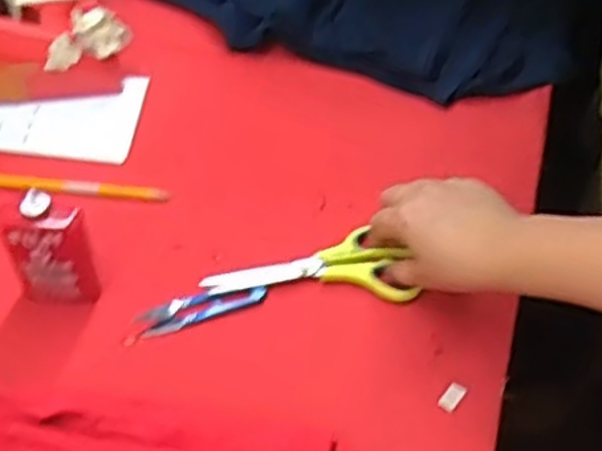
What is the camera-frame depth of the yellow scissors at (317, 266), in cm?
69.4
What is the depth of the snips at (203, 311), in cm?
66.9
